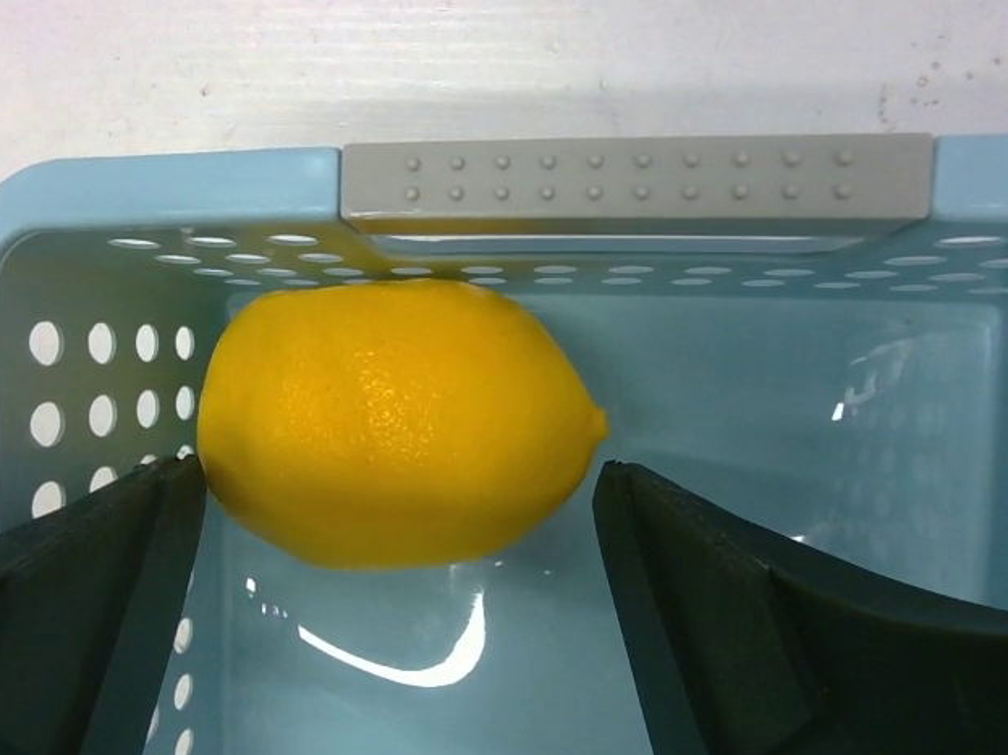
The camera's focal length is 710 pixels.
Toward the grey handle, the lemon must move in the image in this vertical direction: up.
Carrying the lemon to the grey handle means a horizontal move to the right in the frame.
